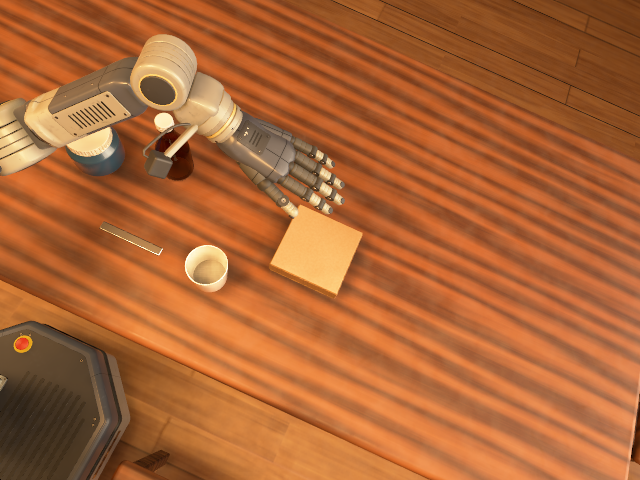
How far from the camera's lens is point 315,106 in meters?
1.064

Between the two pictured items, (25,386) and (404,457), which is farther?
(25,386)

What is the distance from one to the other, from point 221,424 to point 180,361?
776 mm

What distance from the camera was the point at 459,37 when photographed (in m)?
2.252

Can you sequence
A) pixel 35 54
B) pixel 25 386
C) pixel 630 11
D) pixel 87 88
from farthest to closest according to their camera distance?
1. pixel 630 11
2. pixel 25 386
3. pixel 35 54
4. pixel 87 88

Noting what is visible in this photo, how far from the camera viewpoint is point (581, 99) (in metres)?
2.222

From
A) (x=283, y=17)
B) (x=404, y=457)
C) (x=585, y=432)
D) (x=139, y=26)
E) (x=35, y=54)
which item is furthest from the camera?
(x=283, y=17)

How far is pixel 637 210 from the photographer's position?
108.9 centimetres

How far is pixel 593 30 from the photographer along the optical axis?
2.402 meters

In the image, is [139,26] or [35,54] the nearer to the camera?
[35,54]

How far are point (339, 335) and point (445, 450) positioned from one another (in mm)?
284

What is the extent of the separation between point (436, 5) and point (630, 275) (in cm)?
180.6

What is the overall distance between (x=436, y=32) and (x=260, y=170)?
1.982m

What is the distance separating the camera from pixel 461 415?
0.866m

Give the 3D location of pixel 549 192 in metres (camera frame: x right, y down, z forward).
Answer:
(0.540, -0.112, 1.072)

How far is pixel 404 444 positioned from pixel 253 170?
1.875ft

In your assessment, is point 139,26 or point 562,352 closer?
point 562,352

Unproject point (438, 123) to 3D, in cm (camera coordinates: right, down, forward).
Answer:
(28.5, -28.0, 109.6)

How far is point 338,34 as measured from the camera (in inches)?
45.21

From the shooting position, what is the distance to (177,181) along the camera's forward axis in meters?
0.951

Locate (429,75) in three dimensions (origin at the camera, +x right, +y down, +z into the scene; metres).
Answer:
(0.275, -0.413, 1.143)

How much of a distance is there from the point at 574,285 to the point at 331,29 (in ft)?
2.748

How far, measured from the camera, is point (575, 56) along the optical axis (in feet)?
7.604
